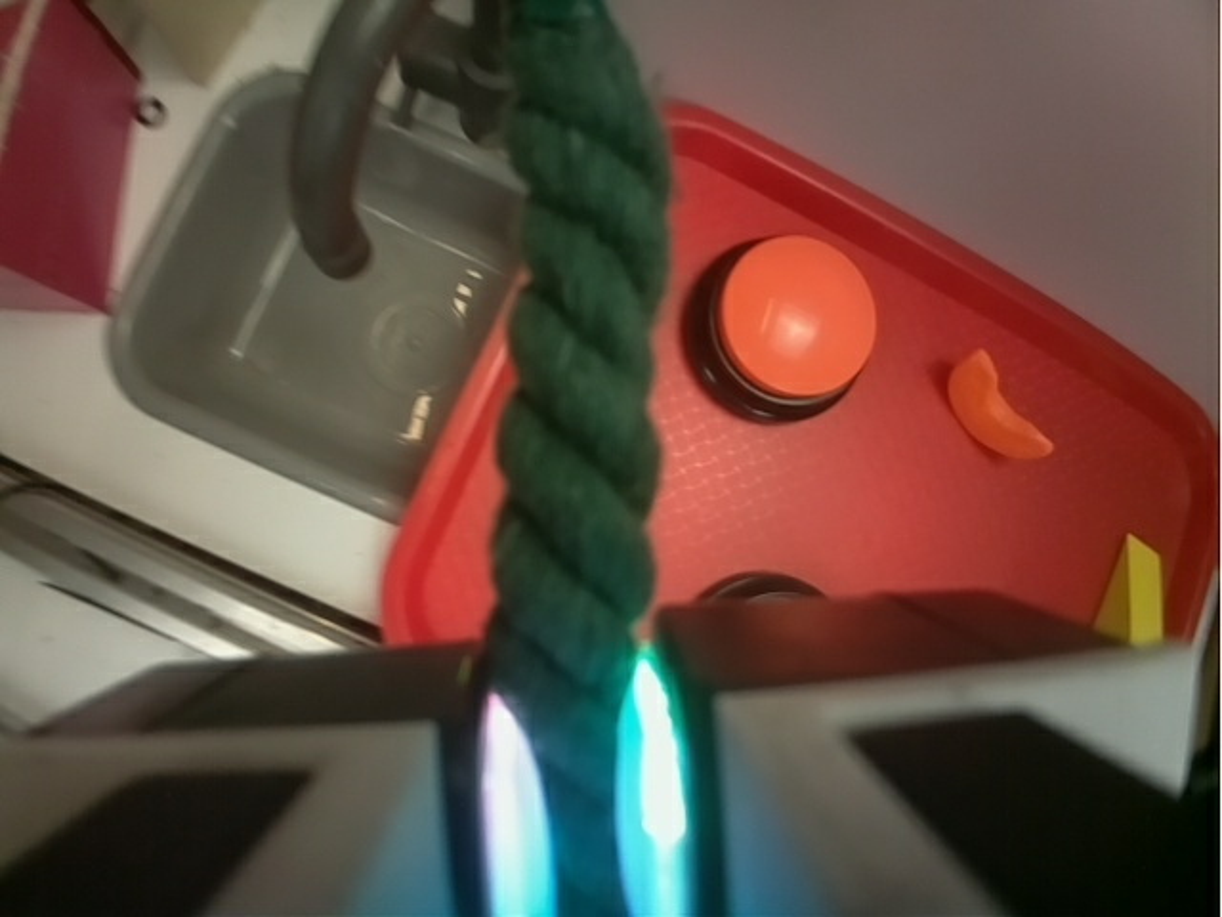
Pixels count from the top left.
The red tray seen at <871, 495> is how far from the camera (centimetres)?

Around 29.2 centimetres.

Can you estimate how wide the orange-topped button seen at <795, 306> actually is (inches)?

Around 2.6 inches.

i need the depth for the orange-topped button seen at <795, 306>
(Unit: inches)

Around 9.9 inches.

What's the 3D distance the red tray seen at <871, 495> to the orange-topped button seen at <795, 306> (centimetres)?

Around 10.2 centimetres.

